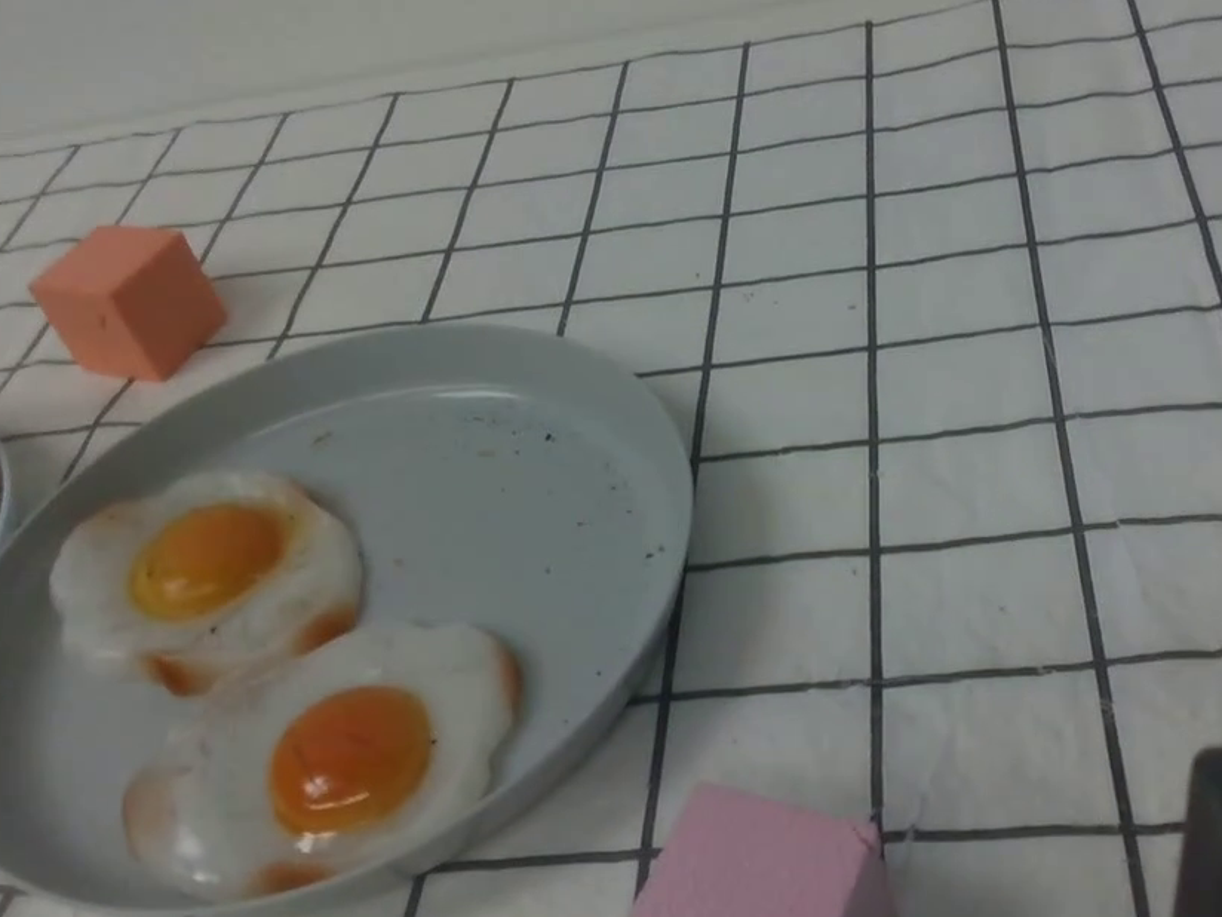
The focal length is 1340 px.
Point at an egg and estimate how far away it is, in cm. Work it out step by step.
Location: (325, 767)
Endpoints: (128, 845), (520, 683)
Span in the image = √((520 - 128)² + (845 - 683)²) = 424 px
Actual span ≈ 9.2 cm
Distance from the camera = focal length × actual span / span in the image = 1340 × 9.2 / 424 = 29.1 cm
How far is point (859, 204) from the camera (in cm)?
43.3
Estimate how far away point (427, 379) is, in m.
0.396
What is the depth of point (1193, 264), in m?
0.379
